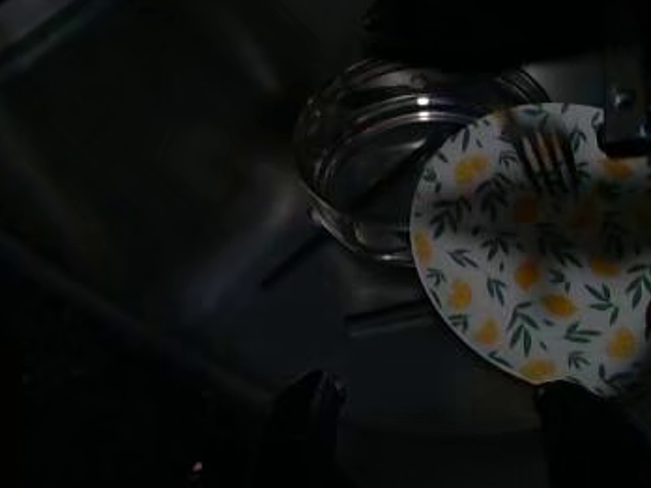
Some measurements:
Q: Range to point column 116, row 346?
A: ~19 cm.
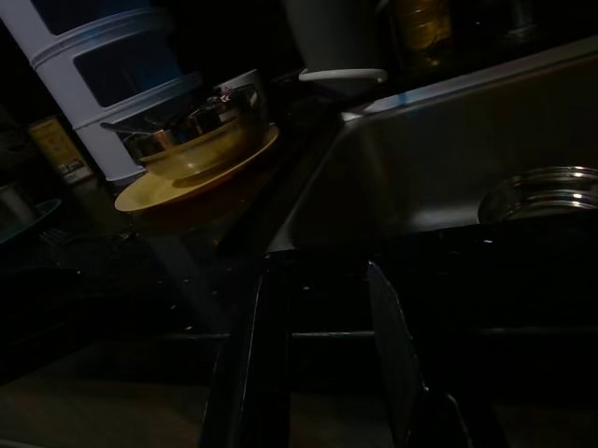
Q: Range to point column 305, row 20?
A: ~52 cm.
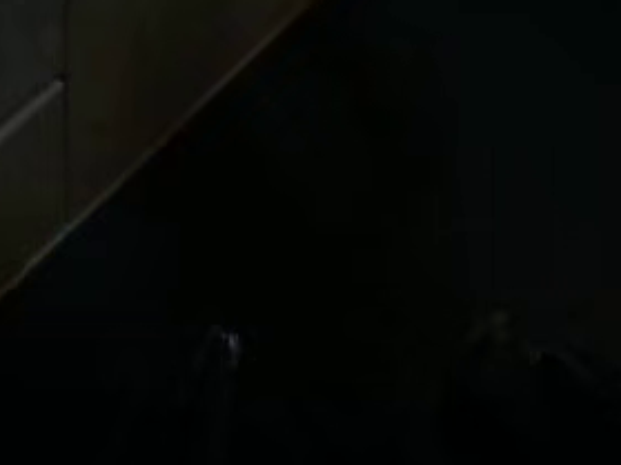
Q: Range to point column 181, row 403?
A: ~9 cm.
